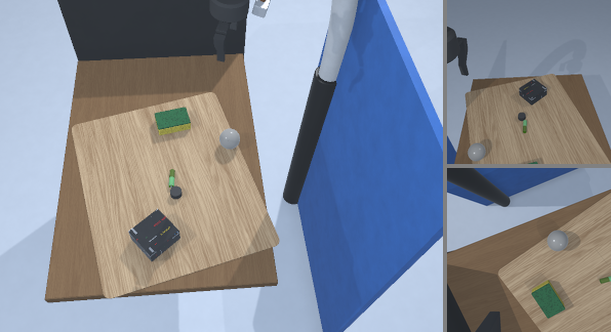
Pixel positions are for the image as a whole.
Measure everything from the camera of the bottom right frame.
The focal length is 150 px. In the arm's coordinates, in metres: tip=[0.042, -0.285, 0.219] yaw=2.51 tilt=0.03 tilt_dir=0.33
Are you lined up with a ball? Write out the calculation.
Ball: at (557, 240)
Spot straight below the gripper: (550, 248)
Error right in the picture ≈ 0.016 m
Error up in the picture ≈ 0.023 m
Picture right, in the arm's axes = (cos(yaw), sin(yaw)) = (cos(2.51), sin(2.51)) = (-0.807, 0.590)
Picture up, in the arm's axes = (-sin(yaw), cos(yaw)) = (-0.590, -0.807)
Move = error right × picture right + error up × picture up = 0.016 × (-0.807, 0.590) + 0.023 × (-0.590, -0.807) = (-0.026, -0.009) m
New position = tip + move = (0.042, -0.285) + (-0.026, -0.009) = (0.016, -0.294) m
Distance to move = √((-0.026)² + (-0.009)²) = 0.028 m
Lined up (within 0.02 m)? 0.028 ≥ 0.02, so no
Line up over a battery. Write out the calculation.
Battery: at (609, 279)
Spot straight below the gripper: (550, 248)
Error right in the picture ≈ 0.170 m
Error up in the picture ≈ -0.095 m
Picture right, in the arm's axes = (cos(yaw), sin(yaw)) = (cos(2.51), sin(2.51)) = (-0.807, 0.590)
Picture up, in the arm's axes = (-sin(yaw), cos(yaw)) = (-0.590, -0.807)
Move = error right × picture right + error up × picture up = 0.170 × (-0.807, 0.590) + (-0.095) × (-0.590, -0.807) = (-0.081, 0.177) m
New position = tip + move = (0.042, -0.285) + (-0.081, 0.177) = (-0.039, -0.108) m
Distance to move = √((-0.081)² + 0.177²) = 0.195 m
Lined up before moving (within 0.02 m)? 0.195 ≥ 0.02, so no
